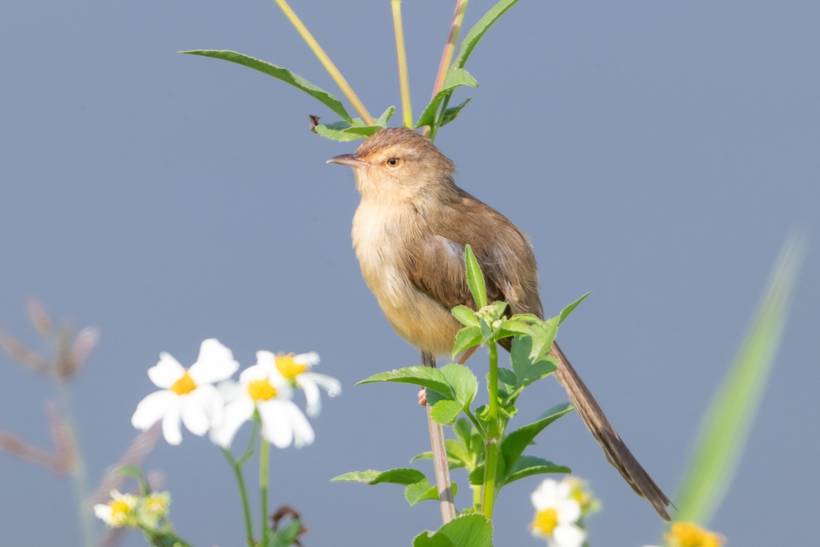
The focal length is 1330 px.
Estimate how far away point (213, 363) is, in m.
0.202
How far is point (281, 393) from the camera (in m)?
0.201
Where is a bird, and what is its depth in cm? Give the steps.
Location: (432, 265)
Edges: (357, 150), (668, 521)
Apparent size = sqrt((668 - 357)^2 + (521 - 150)^2) = 484 px
True size ≈ 11.8 cm
Distance = focal length * true size / apparent size = 1330 * 11.8 / 484 = 32.4 cm
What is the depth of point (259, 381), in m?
0.200
